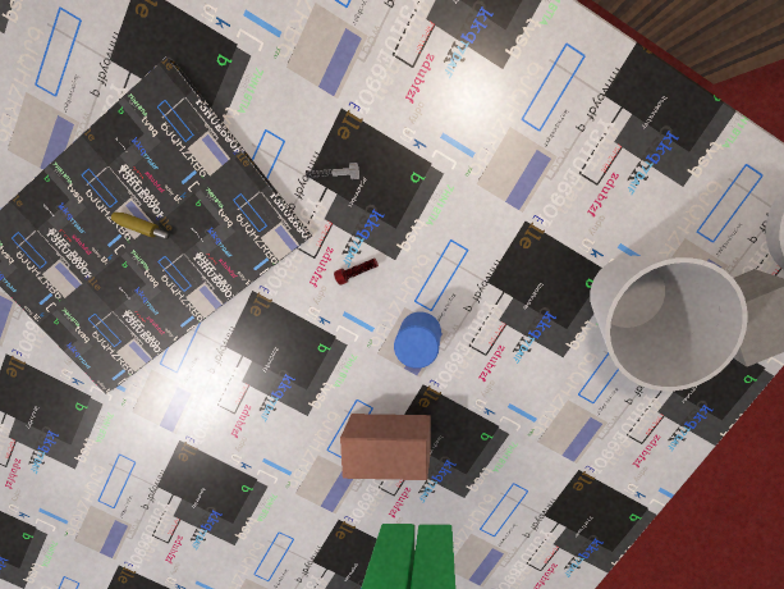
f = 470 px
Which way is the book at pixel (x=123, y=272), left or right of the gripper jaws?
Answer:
left
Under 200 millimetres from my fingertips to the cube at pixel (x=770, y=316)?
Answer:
nope
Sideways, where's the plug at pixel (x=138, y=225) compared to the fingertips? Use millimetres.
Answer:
left 231
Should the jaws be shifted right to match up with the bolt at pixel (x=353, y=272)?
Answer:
nope
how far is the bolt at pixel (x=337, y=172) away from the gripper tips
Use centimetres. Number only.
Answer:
29.4
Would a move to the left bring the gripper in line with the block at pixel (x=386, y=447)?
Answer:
yep
